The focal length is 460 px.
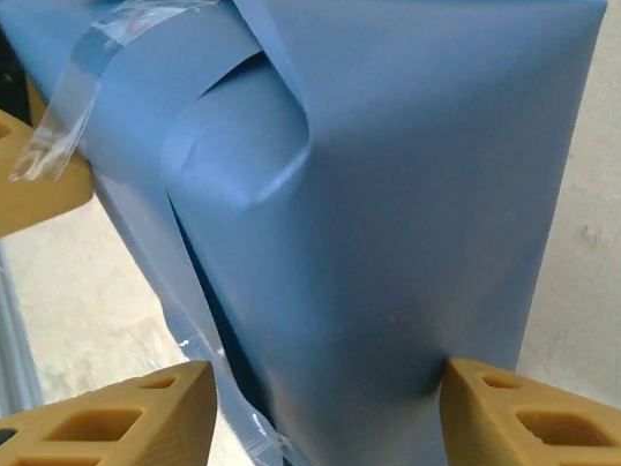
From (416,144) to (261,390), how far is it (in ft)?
0.178

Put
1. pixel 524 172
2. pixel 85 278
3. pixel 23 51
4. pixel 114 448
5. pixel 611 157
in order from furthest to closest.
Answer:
1. pixel 85 278
2. pixel 611 157
3. pixel 23 51
4. pixel 524 172
5. pixel 114 448

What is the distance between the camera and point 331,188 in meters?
0.057

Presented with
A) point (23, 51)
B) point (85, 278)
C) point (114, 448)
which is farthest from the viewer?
point (85, 278)

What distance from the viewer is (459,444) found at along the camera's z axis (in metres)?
0.083

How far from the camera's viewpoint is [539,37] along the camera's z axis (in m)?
0.073

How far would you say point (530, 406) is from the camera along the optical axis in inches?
2.81

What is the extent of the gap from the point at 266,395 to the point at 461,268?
0.044 m

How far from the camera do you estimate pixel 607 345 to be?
0.507 feet

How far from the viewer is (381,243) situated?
0.219ft

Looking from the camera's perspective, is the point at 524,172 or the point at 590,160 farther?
the point at 590,160

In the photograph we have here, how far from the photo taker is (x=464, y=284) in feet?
0.287

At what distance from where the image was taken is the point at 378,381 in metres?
0.083

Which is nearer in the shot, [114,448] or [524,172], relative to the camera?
[114,448]

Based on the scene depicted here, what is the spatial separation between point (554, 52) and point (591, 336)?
0.403 feet

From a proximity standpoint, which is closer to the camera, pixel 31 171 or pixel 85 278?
pixel 31 171

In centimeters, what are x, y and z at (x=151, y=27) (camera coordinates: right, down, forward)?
(-2.9, -3.8, 8.2)

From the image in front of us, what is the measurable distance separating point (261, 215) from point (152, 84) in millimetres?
34

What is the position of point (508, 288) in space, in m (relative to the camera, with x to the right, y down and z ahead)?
(0.046, 0.013, 0.103)

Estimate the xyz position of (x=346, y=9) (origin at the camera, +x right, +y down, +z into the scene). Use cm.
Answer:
(0.6, -3.6, 7.1)

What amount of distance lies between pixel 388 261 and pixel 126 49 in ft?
0.200

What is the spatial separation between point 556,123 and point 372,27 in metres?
0.041

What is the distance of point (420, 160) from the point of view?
6.5 centimetres
